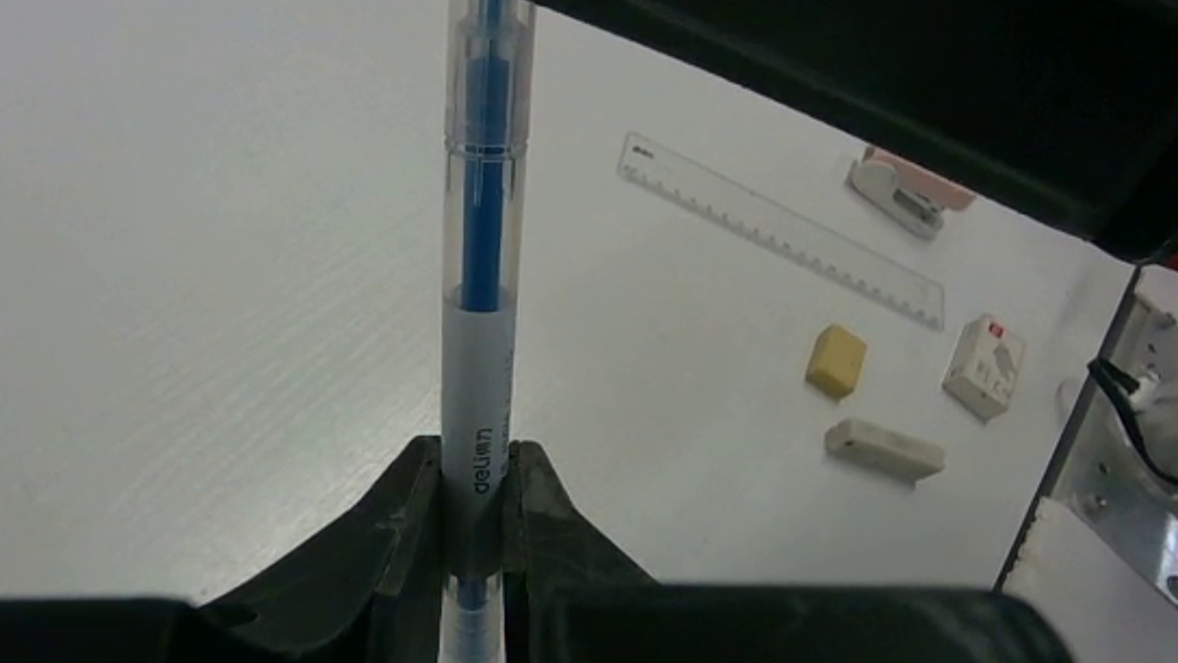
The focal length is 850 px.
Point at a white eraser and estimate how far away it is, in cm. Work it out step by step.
Location: (869, 445)
Endpoints: (829, 432), (939, 469)
Span in the image = sqrt((939 - 829)^2 + (469 - 432)^2) = 116 px
Actual span: about 5.6 cm
Depth = focal length * actual span / span in the image = 850 * 5.6 / 116 = 41.0 cm
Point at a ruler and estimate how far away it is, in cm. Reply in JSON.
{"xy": [652, 167], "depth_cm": 45.2}
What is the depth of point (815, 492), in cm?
39.2
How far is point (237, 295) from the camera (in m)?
0.34
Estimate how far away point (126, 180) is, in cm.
34.3
